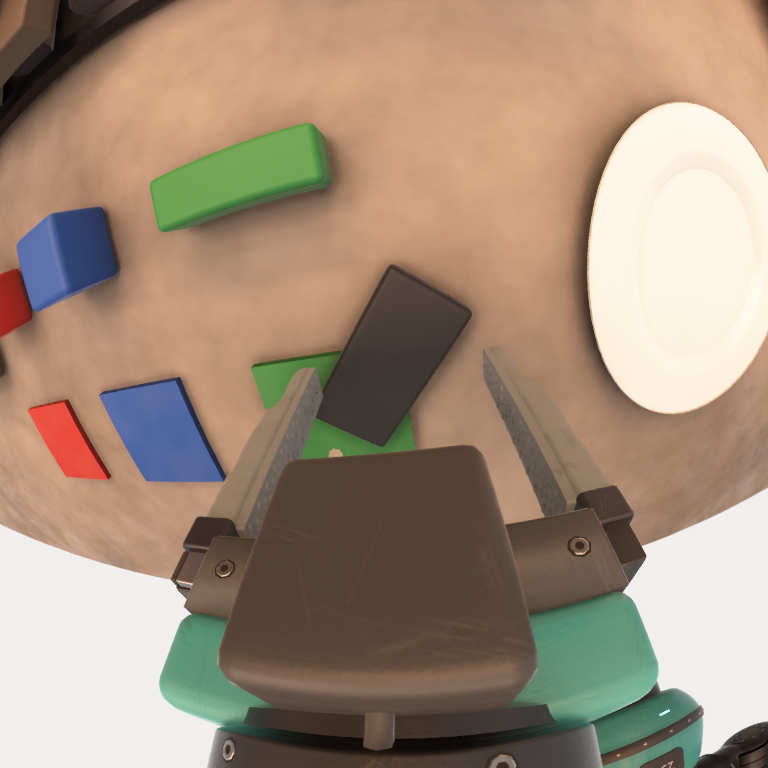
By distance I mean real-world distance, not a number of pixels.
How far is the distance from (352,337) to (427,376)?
4.6 centimetres

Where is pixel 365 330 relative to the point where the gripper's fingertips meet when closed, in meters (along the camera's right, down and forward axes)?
(-0.018, -0.022, 0.008)

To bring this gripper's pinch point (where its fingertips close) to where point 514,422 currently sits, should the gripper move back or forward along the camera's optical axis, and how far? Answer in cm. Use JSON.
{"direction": "back", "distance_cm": 5.3}

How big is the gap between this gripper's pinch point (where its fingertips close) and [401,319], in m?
0.03

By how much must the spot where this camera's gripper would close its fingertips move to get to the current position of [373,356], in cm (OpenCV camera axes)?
(-1.4, -0.9, 1.5)

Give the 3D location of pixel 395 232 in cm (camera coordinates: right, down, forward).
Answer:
(0.6, -7.7, 16.6)

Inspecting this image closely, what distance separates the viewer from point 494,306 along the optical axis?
18.2 cm

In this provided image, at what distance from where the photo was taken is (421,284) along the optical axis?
0.17 meters

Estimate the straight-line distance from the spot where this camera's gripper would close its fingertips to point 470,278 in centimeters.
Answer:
6.4

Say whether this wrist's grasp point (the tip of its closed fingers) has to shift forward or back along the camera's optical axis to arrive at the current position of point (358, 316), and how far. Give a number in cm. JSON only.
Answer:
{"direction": "forward", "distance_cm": 1.9}

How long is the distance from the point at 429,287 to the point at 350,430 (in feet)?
0.31

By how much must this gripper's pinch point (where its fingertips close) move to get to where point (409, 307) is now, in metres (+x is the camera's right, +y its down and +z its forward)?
(0.005, -0.033, 0.002)

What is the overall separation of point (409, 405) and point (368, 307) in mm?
61

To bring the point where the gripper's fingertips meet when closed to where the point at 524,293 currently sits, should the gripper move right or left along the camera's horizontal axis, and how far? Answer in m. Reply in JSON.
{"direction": "right", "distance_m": 0.070}

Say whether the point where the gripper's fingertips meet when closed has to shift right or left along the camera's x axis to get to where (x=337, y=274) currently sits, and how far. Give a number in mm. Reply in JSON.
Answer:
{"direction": "left", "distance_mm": 33}

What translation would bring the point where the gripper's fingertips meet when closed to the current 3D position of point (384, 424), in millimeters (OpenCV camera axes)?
(-8, 29, 35)

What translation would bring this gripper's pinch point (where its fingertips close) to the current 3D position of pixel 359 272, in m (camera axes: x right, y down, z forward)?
(-0.021, -0.053, 0.008)

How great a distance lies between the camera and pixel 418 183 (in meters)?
0.15

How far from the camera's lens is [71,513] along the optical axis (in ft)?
1.03

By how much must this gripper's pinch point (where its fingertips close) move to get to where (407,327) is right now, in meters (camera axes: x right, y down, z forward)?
(0.004, -0.023, 0.007)
